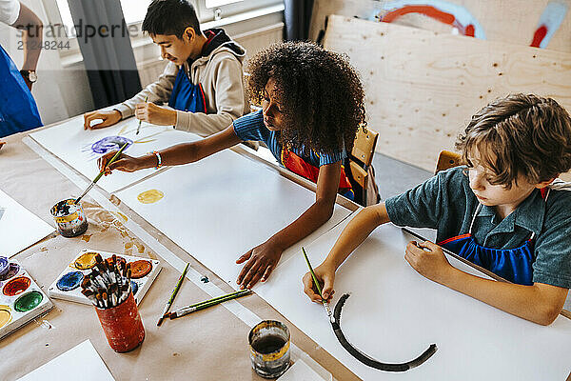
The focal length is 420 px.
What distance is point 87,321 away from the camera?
0.80m

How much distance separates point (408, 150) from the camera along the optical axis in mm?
2615

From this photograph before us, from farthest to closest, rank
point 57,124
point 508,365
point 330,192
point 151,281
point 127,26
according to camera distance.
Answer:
point 127,26, point 57,124, point 330,192, point 151,281, point 508,365

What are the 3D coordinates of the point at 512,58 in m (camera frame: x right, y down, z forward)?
(1.14, -0.66, 2.08)

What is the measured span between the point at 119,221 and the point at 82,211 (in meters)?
0.09

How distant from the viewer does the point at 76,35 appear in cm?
190

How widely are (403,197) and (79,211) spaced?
79 cm

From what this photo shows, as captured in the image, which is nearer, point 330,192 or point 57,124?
point 330,192

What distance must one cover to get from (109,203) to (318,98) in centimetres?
63

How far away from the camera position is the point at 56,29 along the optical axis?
6.27 feet

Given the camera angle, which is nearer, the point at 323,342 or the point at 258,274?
the point at 323,342

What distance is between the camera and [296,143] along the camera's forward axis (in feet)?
3.65

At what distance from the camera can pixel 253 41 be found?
2742mm

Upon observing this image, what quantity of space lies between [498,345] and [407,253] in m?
0.25

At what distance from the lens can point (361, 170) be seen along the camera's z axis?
4.22ft

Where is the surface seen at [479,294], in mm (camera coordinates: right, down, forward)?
(380, 204, 815)

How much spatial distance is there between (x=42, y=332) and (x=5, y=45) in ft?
5.14

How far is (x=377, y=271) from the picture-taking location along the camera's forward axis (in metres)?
0.90

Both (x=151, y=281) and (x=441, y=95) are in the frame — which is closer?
(x=151, y=281)

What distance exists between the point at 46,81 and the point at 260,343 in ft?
5.99

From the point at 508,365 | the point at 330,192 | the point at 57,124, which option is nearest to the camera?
the point at 508,365

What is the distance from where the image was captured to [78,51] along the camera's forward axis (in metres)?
2.03

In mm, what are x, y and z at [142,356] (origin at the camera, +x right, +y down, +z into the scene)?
(-252, 292, 730)
